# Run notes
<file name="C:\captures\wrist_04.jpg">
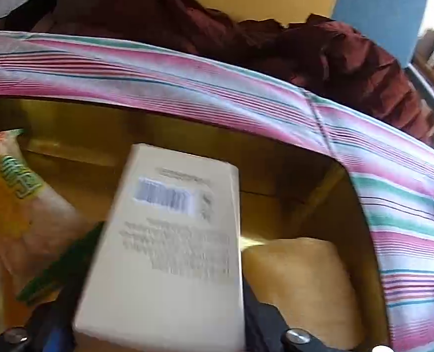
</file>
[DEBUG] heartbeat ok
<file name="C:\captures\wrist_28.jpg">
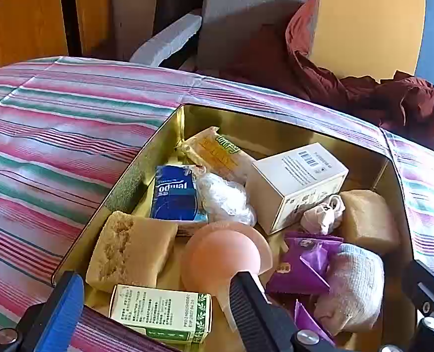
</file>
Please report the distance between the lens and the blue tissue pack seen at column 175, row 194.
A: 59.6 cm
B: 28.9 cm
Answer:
B
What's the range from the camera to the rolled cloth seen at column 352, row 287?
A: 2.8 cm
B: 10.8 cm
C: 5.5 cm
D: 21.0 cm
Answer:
D
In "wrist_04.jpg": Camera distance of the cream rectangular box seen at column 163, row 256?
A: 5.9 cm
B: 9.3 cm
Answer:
B
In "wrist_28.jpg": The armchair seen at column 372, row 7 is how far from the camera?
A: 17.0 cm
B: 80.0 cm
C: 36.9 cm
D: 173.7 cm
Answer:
B
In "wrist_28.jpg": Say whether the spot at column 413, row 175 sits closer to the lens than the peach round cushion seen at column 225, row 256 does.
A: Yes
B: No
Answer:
B
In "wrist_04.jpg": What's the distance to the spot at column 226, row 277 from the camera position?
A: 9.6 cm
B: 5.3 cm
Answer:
A
